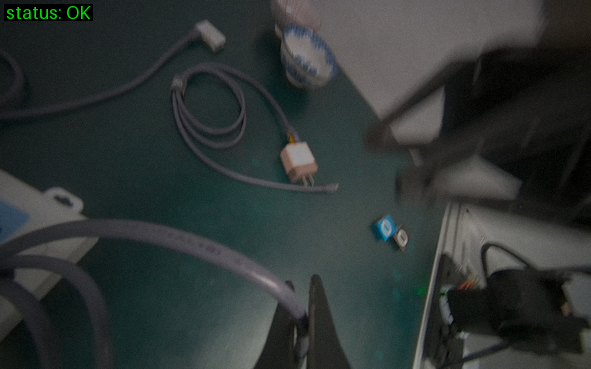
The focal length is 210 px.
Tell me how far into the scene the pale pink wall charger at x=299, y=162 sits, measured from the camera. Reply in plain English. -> It's about 11.5in away.
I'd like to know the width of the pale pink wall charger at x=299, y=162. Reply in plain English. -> I'd put it at 1.9in.
